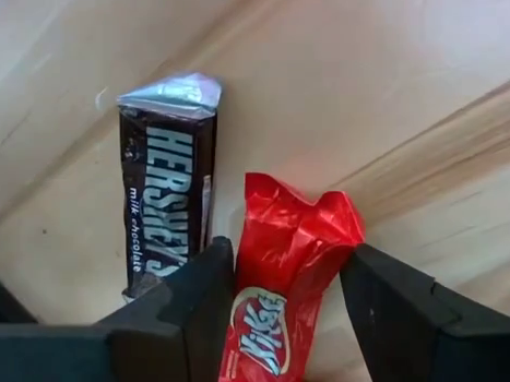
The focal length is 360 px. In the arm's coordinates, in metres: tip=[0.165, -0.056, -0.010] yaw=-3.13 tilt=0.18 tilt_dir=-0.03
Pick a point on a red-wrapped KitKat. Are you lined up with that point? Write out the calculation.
Red-wrapped KitKat: pixel (279, 285)
Going straight down, the gripper lands at: (288, 251)
Offset right in the picture ≈ -0.001 m
Offset up in the picture ≈ -0.001 m
Picture right, in the arm's axes = (cos(yaw), sin(yaw)) = (cos(-3.13), sin(-3.13)) = (-1.000, -0.012)
Picture up, in the arm's axes = (-sin(yaw), cos(yaw)) = (0.012, -1.000)
Move = offset right × picture right + offset up × picture up = -0.001 × (-1.000, -0.012) + (-0.001) × (0.012, -1.000) = (0.001, 0.001) m
New position = tip + move = (0.165, -0.056) + (0.001, 0.001) = (0.166, -0.055) m
Distance to move = √(0.001² + 0.001²) = 0.001 m
Lined up (within 0.02 m)? 0.001 < 0.02, so yes
